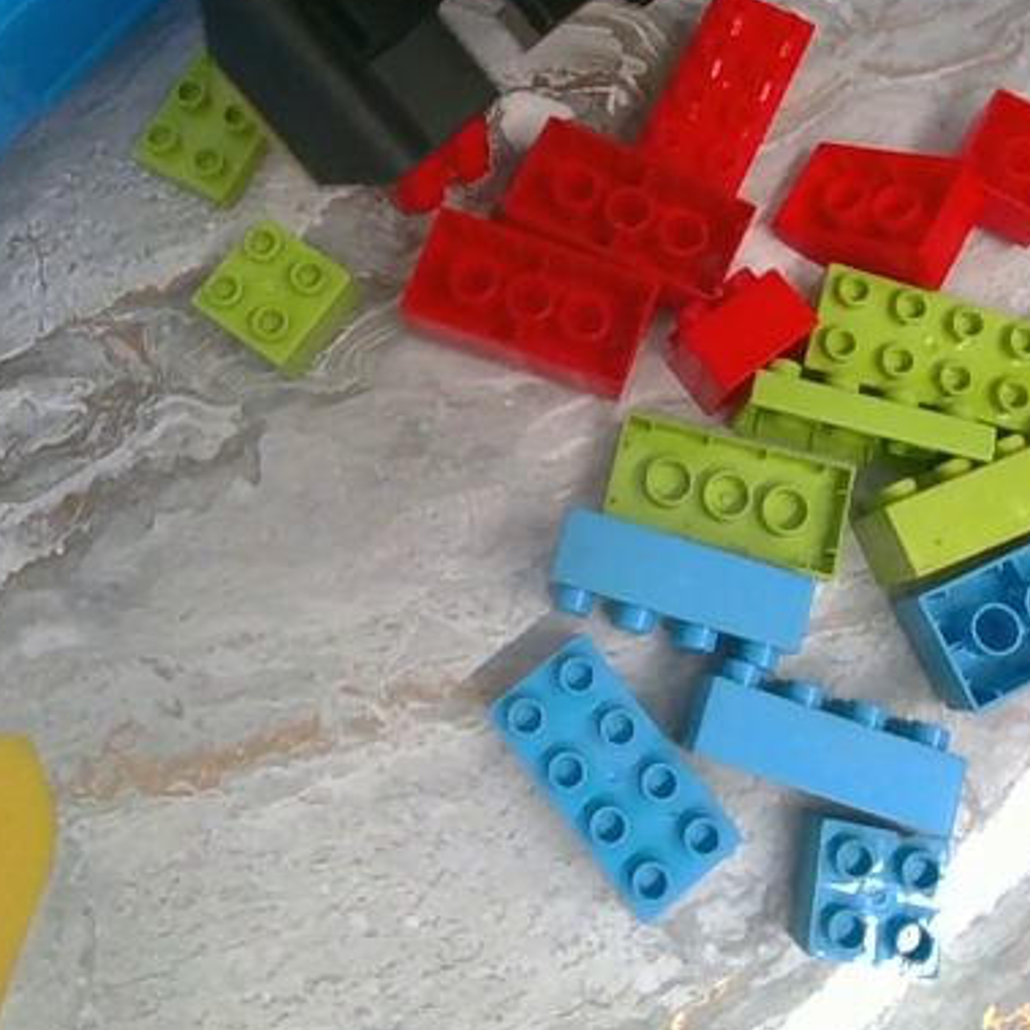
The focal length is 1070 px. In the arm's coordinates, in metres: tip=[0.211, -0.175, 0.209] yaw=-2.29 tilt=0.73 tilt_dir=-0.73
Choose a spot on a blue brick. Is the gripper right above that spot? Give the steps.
Blue brick: pixel (618, 781)
Where the gripper would land: (567, 740)
Error right in the image ≈ 0.012 m
Error up in the image ≈ -0.009 m
Image right, in the arm's axes = (cos(yaw), sin(yaw)) = (cos(-2.29), sin(-2.29)) = (-0.659, -0.752)
Image up, in the arm's axes = (-sin(yaw), cos(yaw)) = (0.752, -0.659)
Move = error right × image right + error up × image up = 0.012 × (-0.659, -0.752) + (-0.009) × (0.752, -0.659) = (-0.015, -0.003) m
Goal = tip + move = (0.211, -0.175) + (-0.015, -0.003) = (0.196, -0.178) m
Length of the move = √((-0.015)² + (-0.003)²) = 0.015 m
Lined up (within 0.02 m)? 0.015 < 0.02, so yes
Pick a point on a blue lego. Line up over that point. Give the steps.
Blue lego: pixel (746, 604)
Where the gripper would land: (567, 740)
Error right in the image ≈ 0.043 m
Error up in the image ≈ 0.033 m
Image right, in the arm's axes = (cos(yaw), sin(yaw)) = (cos(-2.29), sin(-2.29)) = (-0.659, -0.752)
Image up, in the arm's axes = (-sin(yaw), cos(yaw)) = (0.752, -0.659)
Move = error right × image right + error up × image up = 0.043 × (-0.659, -0.752) + 0.033 × (0.752, -0.659) = (-0.004, -0.054) m
Goal = tip + move = (0.211, -0.175) + (-0.004, -0.054) = (0.207, -0.229) m
Length of the move = √((-0.004)² + (-0.054)²) = 0.054 m
Already lined up (within 0.02 m)? 0.054 ≥ 0.02, so no
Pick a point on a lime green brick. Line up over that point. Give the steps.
Lime green brick: pixel (770, 504)
Where the gripper would land: (567, 740)
Error right in the image ≈ 0.055 m
Error up in the image ≈ 0.062 m
Image right, in the arm's axes = (cos(yaw), sin(yaw)) = (cos(-2.29), sin(-2.29)) = (-0.659, -0.752)
Image up, in the arm's axes = (-sin(yaw), cos(yaw)) = (0.752, -0.659)
Move = error right × image right + error up × image up = 0.055 × (-0.659, -0.752) + 0.062 × (0.752, -0.659) = (0.010, -0.082) m
Goal = tip + move = (0.211, -0.175) + (0.010, -0.082) = (0.221, -0.257) m
Length of the move = √(0.010² + (-0.082)²) = 0.083 m
Already lined up (within 0.02 m)? 0.083 ≥ 0.02, so no
